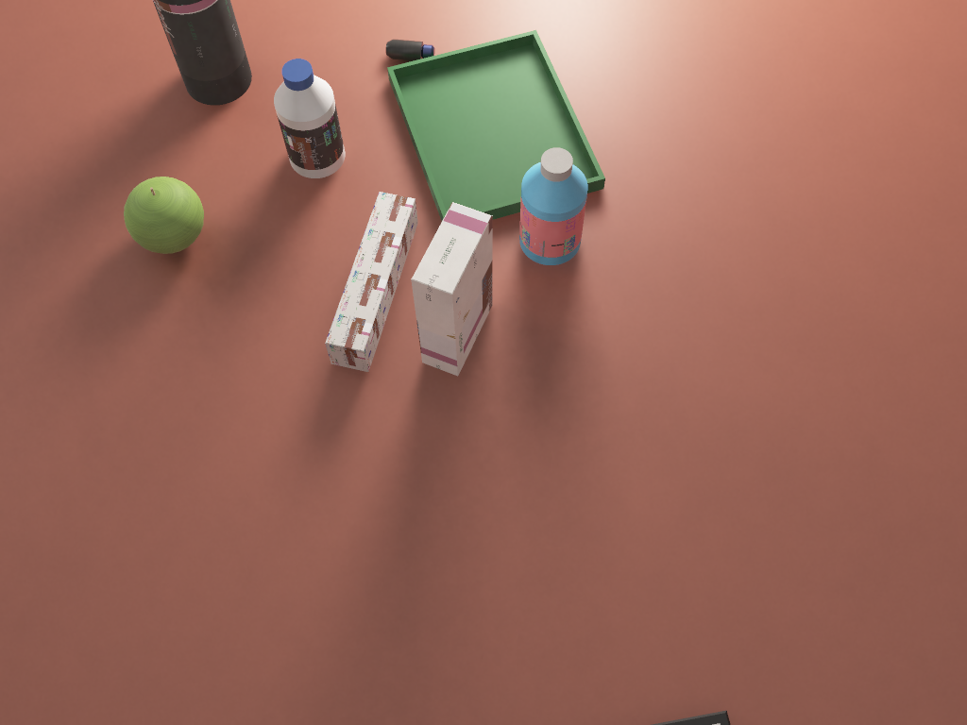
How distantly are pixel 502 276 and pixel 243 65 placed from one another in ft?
1.263

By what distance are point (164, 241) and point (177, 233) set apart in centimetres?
1.5

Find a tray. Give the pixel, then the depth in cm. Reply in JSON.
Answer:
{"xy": [488, 122], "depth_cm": 117.8}

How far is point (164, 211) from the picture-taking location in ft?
3.441

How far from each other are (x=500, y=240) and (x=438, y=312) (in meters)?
0.201

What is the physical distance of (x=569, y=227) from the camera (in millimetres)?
1040

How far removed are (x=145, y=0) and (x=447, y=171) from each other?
44.7 centimetres

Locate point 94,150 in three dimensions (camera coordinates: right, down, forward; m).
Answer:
(-0.429, -0.234, 1.169)

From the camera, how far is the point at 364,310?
1023 millimetres

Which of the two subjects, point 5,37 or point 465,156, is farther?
point 5,37

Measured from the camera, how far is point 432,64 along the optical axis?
1206 mm

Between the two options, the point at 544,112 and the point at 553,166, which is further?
the point at 544,112

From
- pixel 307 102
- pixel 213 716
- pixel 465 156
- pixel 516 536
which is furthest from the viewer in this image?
pixel 465 156

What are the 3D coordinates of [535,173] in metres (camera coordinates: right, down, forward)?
(0.050, -0.181, 1.013)

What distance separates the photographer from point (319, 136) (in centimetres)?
109.1

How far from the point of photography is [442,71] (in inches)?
47.71

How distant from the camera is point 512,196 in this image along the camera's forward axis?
1.132 m

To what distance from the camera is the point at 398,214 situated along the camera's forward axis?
1.072 metres
